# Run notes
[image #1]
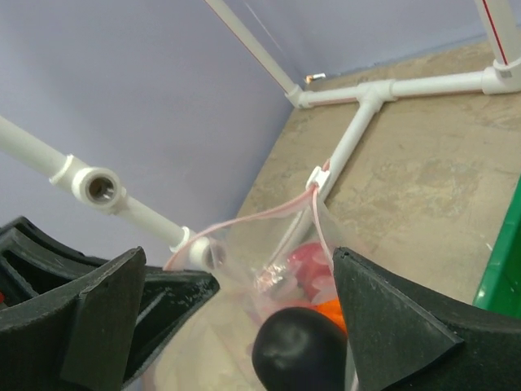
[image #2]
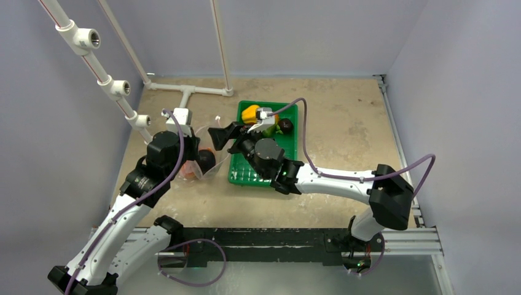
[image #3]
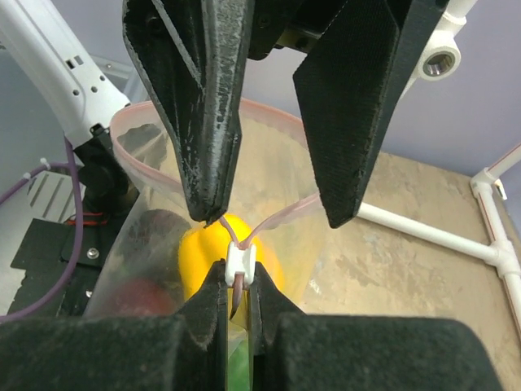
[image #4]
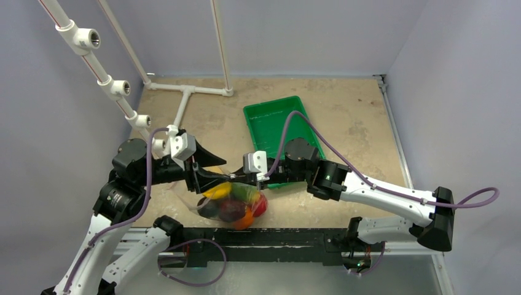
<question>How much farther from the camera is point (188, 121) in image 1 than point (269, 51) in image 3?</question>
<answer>48.3 centimeters</answer>
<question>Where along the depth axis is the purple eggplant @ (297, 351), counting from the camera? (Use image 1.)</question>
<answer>25.8 centimeters</answer>
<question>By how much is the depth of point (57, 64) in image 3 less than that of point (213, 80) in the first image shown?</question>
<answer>33.6 centimeters</answer>
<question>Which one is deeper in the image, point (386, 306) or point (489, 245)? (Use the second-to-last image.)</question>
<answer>point (489, 245)</answer>
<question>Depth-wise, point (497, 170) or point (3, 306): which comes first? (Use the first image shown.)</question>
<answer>point (3, 306)</answer>
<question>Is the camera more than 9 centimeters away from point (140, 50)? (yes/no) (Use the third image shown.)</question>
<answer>yes</answer>
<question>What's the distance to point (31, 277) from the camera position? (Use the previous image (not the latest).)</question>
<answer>37.9 centimeters</answer>
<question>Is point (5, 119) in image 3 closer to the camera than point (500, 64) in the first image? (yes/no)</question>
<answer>no</answer>
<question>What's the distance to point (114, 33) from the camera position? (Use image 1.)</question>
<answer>54.4 centimeters</answer>
